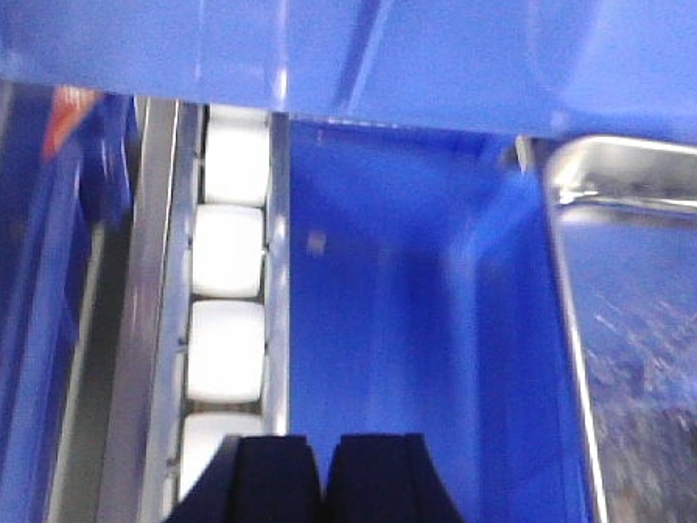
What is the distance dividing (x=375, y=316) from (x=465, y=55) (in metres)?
0.670

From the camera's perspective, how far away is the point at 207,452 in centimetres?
22.7

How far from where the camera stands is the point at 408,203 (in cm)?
85.0

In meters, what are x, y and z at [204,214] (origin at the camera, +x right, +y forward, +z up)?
(-0.051, 0.271, 0.017)

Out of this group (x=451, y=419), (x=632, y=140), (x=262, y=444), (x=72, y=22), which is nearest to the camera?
(x=262, y=444)

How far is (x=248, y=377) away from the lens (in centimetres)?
23.6

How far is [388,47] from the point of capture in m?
0.245

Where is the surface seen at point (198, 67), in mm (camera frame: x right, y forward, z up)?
(-48, 247, 63)

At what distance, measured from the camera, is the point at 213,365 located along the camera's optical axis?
23.6 centimetres

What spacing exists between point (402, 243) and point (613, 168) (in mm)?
631

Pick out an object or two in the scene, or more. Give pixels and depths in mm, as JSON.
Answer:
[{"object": "blue bin", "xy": [422, 313], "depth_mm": 914}]

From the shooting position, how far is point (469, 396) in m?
0.841

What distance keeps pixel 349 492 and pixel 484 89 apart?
7.76 inches

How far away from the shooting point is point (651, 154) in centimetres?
30.2

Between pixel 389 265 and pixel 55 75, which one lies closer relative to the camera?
pixel 55 75

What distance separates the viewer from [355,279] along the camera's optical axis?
92.5 centimetres

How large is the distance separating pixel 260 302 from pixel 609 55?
0.144 meters

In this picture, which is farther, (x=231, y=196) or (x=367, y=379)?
(x=367, y=379)
